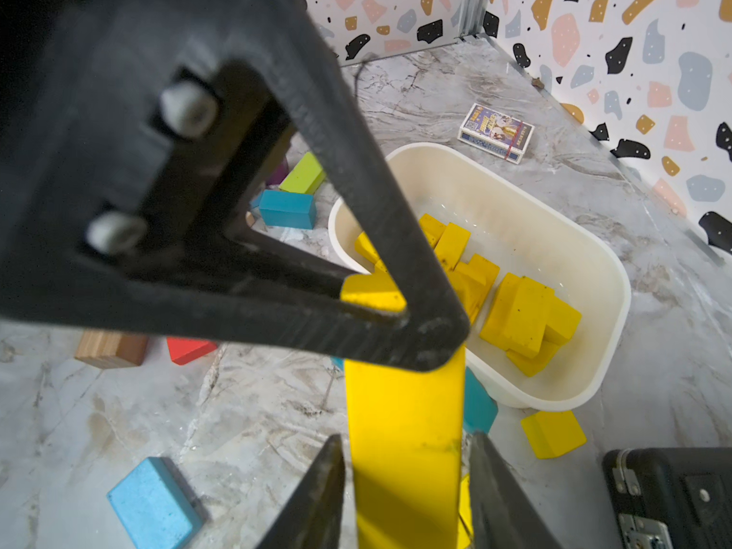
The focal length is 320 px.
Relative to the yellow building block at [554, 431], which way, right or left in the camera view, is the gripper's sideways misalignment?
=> left
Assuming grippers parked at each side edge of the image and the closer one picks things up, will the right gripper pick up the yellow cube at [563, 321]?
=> yes
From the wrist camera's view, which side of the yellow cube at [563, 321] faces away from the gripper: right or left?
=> right
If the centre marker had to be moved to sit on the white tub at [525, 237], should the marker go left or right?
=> right
